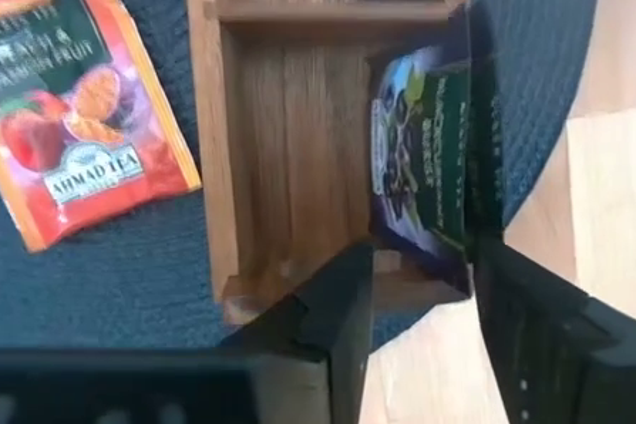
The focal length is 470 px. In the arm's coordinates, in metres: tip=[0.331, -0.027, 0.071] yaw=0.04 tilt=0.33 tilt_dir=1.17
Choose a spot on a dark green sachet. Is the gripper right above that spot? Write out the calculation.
Dark green sachet: at (426, 165)
Going straight down, the gripper lands at: (405, 251)
Gap right in the image ≈ 0.003 m
Gap up in the image ≈ 0.025 m
Image right, in the arm's axes = (cos(yaw), sin(yaw)) = (cos(0.04), sin(0.04)) = (0.999, 0.040)
Image up, in the arm's axes = (-sin(yaw), cos(yaw)) = (-0.040, 0.999)
Move = gap right * image right + gap up * image up = 0.003 * (0.999, 0.040) + 0.025 * (-0.040, 0.999) = (0.002, 0.025) m
New position = tip + move = (0.331, -0.027) + (0.002, 0.025) = (0.333, -0.002) m
Length of the move = sqrt(0.002^2 + 0.025^2) = 0.025 m
Lined up (within 0.02 m)? 0.025 >= 0.02, so no
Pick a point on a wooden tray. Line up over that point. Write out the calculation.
Wooden tray: at (266, 151)
Going straight down, the gripper lands at: (405, 251)
Gap right in the image ≈ -0.044 m
Gap up in the image ≈ 0.030 m
Image right, in the arm's axes = (cos(yaw), sin(yaw)) = (cos(0.04), sin(0.04)) = (0.999, 0.040)
Image up, in the arm's axes = (-sin(yaw), cos(yaw)) = (-0.040, 0.999)
Move = gap right * image right + gap up * image up = -0.044 * (0.999, 0.040) + 0.030 * (-0.040, 0.999) = (-0.045, 0.028) m
New position = tip + move = (0.331, -0.027) + (-0.045, 0.028) = (0.286, 0.001) m
Length of the move = sqrt((-0.045)^2 + 0.028^2) = 0.053 m
Lined up before the move (within 0.02 m)? 0.053 >= 0.02, so no
